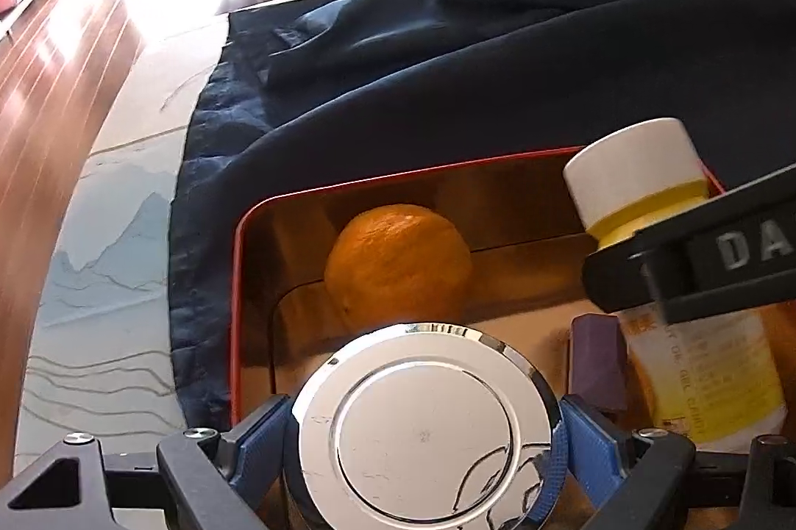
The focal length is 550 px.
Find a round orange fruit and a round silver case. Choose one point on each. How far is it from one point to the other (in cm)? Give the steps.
Round orange fruit: at (399, 265), depth ≈ 18.2 cm
Round silver case: at (425, 441), depth ≈ 13.4 cm
Offset in the image plane ≈ 4.6 cm
Depth offset = 18.2 − 13.4 = 4.8 cm
Straight-line distance = √(offset in the image plane² + depth offset²) = √(4.6² + 4.8²) = 6.6 cm
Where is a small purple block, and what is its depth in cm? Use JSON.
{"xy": [598, 364], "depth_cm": 18.1}
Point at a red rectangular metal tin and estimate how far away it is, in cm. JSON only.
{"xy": [237, 298], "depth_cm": 16.6}
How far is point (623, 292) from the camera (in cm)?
14.4
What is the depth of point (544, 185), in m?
0.217
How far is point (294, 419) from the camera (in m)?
0.139
